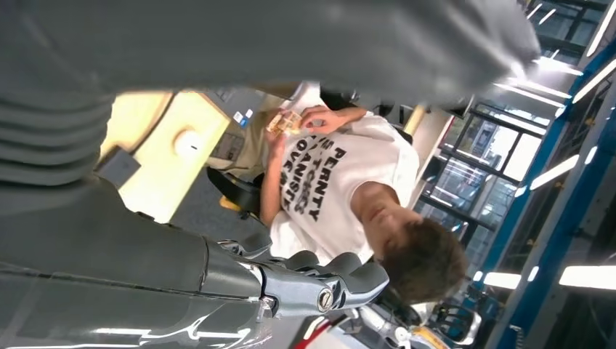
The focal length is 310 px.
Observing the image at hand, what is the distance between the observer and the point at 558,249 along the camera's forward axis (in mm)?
3059

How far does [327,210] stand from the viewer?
0.832 meters

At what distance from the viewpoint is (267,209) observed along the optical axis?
0.907 meters

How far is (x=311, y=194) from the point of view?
33.71 inches

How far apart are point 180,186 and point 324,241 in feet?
1.345

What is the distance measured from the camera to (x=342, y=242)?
0.803 metres

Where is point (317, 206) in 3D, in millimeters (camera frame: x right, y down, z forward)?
(27, 76, 847)

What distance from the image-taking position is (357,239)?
787 millimetres

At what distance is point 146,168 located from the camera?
48.5 cm

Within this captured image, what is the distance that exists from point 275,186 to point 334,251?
24.5cm

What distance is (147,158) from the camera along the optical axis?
48.0 centimetres

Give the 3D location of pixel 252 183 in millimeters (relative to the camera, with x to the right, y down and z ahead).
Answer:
(-171, 16, 980)

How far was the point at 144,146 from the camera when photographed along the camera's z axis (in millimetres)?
468

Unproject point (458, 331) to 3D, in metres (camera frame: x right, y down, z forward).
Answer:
(0.810, 0.816, 1.659)

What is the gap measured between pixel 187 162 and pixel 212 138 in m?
0.065
